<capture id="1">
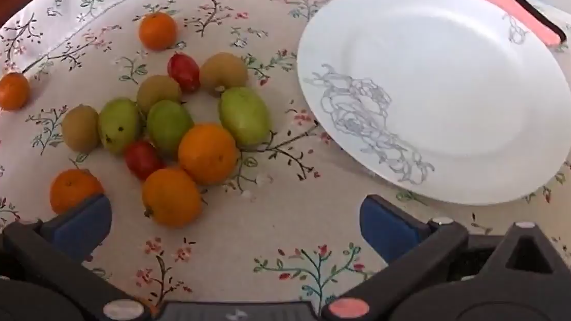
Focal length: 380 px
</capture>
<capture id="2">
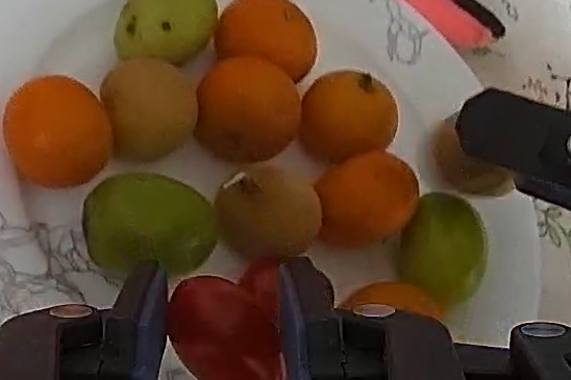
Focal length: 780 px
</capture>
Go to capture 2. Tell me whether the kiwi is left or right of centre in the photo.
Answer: left
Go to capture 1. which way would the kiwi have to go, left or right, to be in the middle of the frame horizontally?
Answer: right
